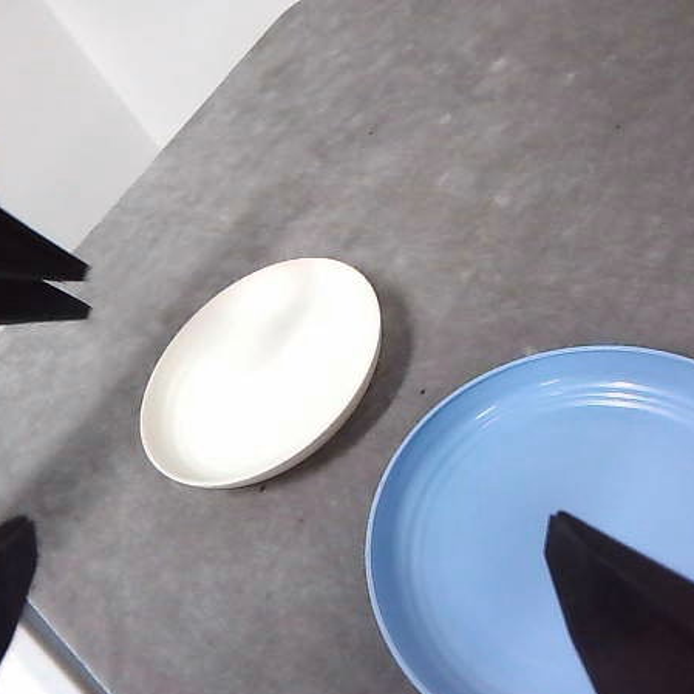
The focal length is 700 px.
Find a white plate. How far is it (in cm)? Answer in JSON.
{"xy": [263, 371], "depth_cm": 51.9}
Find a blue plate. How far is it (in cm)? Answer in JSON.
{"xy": [619, 464], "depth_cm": 34.0}
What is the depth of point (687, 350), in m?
0.36
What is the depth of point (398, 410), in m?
0.44
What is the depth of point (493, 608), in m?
0.33
